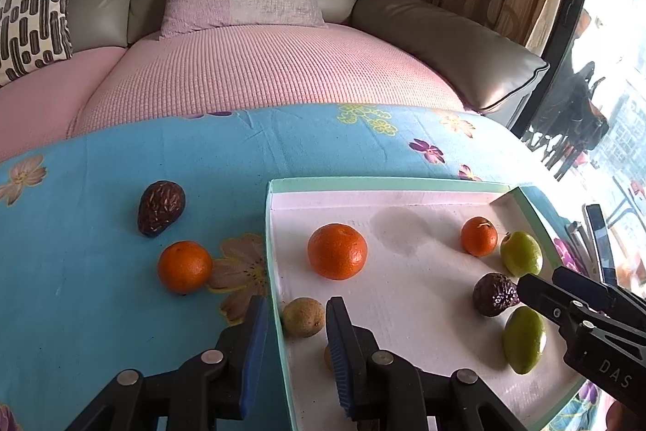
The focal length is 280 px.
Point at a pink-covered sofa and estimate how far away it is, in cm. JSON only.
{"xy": [266, 67], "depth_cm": 38.4}
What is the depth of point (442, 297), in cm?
19.0
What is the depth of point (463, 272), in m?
0.206
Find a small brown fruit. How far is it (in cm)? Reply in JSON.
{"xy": [302, 316], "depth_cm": 15.2}
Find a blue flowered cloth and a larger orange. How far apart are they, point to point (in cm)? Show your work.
Blue flowered cloth: at (58, 319), depth: about 14.3 cm
Larger orange: at (336, 250), depth: about 17.0 cm
Gap in the image plane: about 20.2 cm
Depth gap = 17.0 - 14.3 = 2.7 cm
Total distance = sqrt(gap in the image plane^2 + depth gap^2) = sqrt(20.2^2 + 2.7^2) = 20.4 cm
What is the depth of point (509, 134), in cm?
40.3
